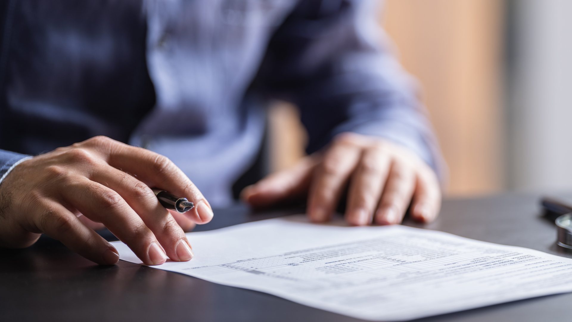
Measured point to point, the pen at pixel (172,201) and the spot at pixel (321,216) are 208 mm apart.
When the spot at pixel (321,216) and the spot at pixel (36,176) are compared by camera distance, the farther is the spot at pixel (321,216).
The camera sees the pen at pixel (172,201) at a depth of 582 mm.
In camera coordinates, the spot at pixel (99,201) has a depth of 573 mm.
